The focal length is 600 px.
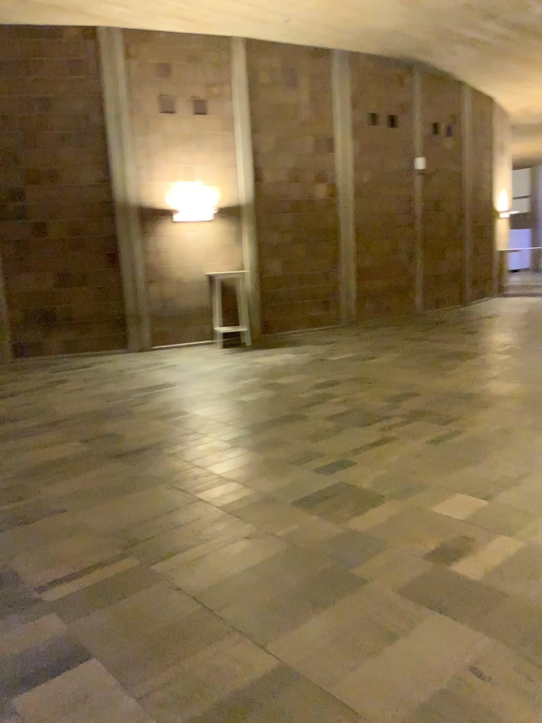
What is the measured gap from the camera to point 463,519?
3.01 meters

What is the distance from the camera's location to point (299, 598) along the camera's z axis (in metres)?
2.40

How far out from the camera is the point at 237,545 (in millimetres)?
2875

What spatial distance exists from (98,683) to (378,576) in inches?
46.1

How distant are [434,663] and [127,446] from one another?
118 inches

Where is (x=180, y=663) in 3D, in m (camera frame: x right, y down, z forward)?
(-0.31, 1.06, 2.06)

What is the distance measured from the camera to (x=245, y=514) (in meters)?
3.21

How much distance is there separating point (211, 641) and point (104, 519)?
127 cm

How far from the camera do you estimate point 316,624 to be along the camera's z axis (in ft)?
7.32

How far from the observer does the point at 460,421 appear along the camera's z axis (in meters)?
4.66

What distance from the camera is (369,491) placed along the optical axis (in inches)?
135

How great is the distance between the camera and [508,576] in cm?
248

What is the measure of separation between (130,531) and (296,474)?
112 centimetres

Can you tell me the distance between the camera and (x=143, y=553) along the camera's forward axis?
2838 mm

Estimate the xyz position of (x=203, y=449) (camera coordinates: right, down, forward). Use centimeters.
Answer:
(-48, 69, 432)

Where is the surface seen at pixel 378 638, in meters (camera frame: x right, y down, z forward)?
(0.38, 1.01, 2.13)
